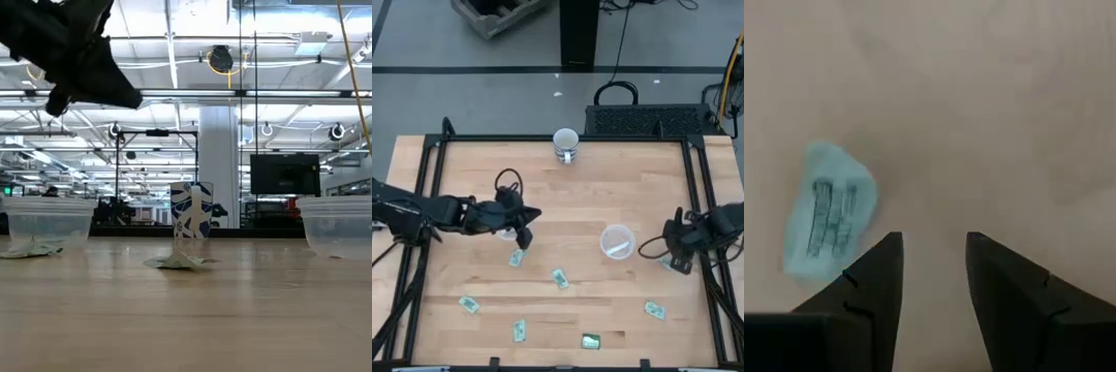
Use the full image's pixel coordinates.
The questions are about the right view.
(1) Tell me how much farther the gripper must advance to line up with the green sachet located at (830, 211).
Solution: 1.2 in
(2) Gripper needs to go left or right to reach the green sachet located at (830, 211)?
Solution: left
